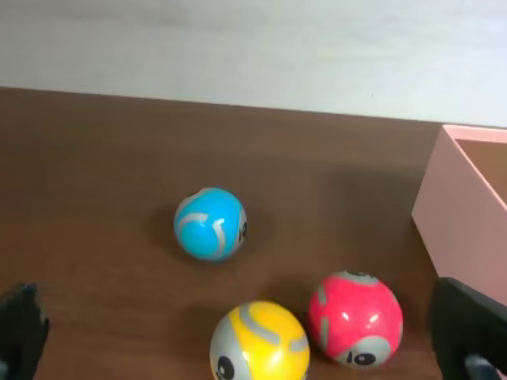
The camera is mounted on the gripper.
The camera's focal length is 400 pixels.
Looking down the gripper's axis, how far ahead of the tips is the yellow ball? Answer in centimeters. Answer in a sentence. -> Depth-wise, along the approach, the yellow ball lies in front of the fingers by 8.0 centimetres.
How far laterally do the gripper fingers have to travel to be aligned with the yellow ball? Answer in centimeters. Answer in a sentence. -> The side offset from the fingertips to the yellow ball works out to 1.1 centimetres right.
